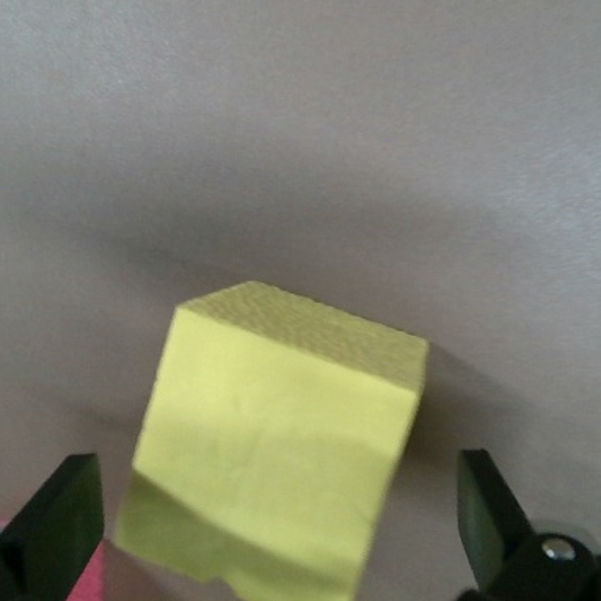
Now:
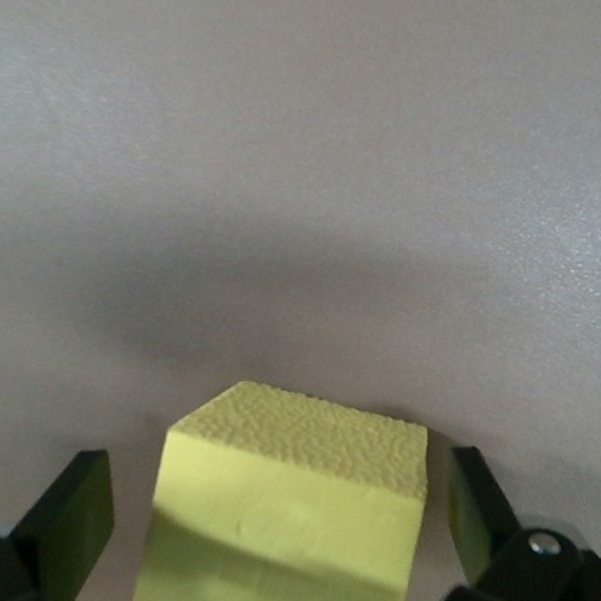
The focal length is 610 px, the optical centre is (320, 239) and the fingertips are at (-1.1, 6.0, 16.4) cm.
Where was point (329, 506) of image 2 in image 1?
[325, 389]
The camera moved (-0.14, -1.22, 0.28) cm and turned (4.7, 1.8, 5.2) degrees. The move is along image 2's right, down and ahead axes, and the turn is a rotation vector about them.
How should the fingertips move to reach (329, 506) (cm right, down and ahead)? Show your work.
Match in image 1: (325, 389)
Lens distortion: small
Without the rotation = (325, 389) rotated by (-4.7, -1.8, -5.2) degrees = (322, 443)
Parallax in y = 443 - 506 = -63 px
Pixels from centre = 443 - 239 = 204 px
Depth = (focal length * move down - pixels from centre * move ahead) / parallax = (610 * (-1.22) - 204 * 0.28) / (-63) = (-744.2 - 57.12) / (-63) = -801.32 / (-63) = 12.7 cm
Right of the camera = (x - centre x) * depth / focal length = (329 - 320) * 12.7 / 610 = 0.2 cm
Down from the camera = (y - centre y) * depth / focal length = (506 - 239) * 12.7 / 610 = 5.6 cm
Offset = (right, down, depth) - fingertips = (0.2, 5.6, 12.7) - (-1.1, 6.0, 16.4) = (1.3, -0.4, -3.7) cm
Between the fingers? maybe
